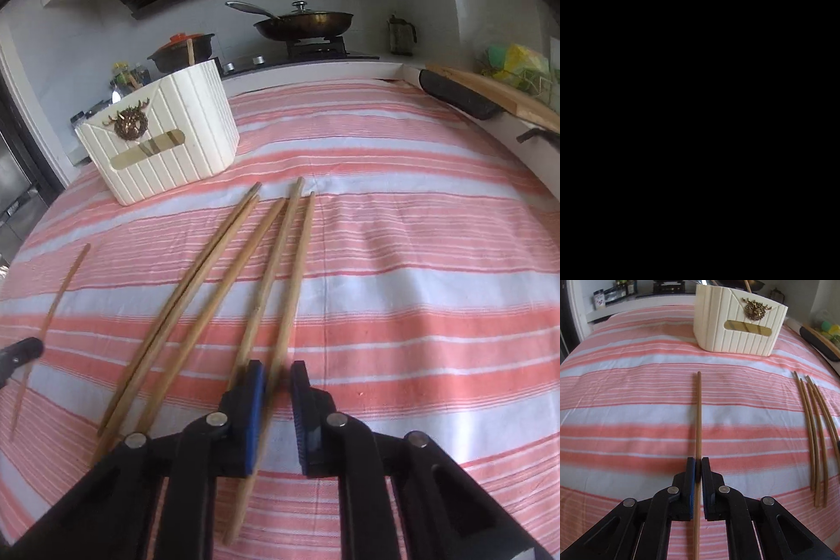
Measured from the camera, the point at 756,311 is 17.1 cm away.
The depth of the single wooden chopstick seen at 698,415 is 15.4 cm.
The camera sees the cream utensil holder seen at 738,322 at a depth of 19.1 cm.
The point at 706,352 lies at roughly 23.5 cm from the camera.
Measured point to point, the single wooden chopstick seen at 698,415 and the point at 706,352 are 14.3 cm apart.
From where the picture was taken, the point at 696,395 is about 17.2 cm away.
